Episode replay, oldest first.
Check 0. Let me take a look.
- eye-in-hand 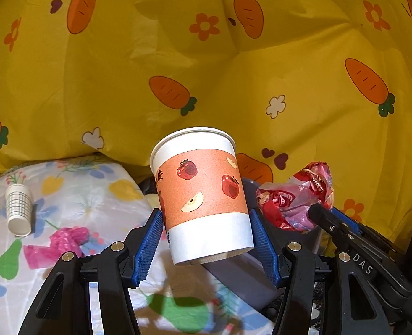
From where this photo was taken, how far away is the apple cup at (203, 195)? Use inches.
about 4 inches
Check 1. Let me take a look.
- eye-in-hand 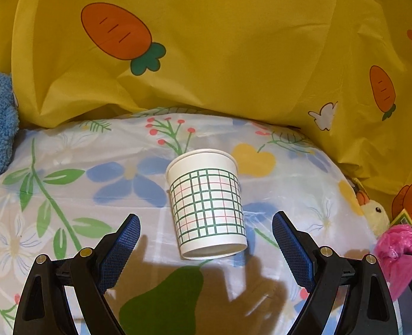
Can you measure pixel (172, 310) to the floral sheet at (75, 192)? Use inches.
about 6 inches
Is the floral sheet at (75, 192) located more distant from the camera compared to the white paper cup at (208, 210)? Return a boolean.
true
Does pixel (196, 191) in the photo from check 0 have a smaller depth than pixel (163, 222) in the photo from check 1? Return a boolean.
true
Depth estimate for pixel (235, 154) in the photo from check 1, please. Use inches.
about 9 inches
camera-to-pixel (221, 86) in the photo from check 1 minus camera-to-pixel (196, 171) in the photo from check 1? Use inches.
about 4 inches
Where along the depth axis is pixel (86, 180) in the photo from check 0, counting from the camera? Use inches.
about 13 inches
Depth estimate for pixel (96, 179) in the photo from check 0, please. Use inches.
about 14 inches
